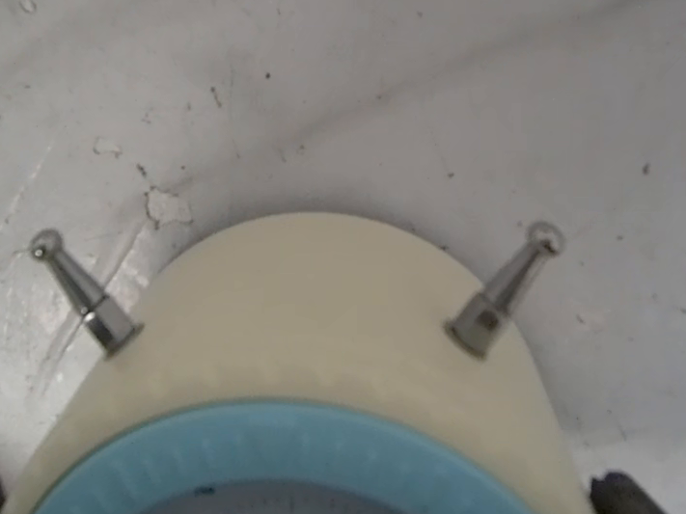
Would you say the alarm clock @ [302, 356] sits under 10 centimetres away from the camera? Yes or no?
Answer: yes
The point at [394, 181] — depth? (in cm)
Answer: 12 centimetres
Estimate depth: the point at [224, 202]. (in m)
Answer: 0.12 metres
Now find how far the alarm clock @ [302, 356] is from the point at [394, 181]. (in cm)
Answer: 5 centimetres
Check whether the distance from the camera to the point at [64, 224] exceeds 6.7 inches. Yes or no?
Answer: no
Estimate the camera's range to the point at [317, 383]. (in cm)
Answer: 7 centimetres
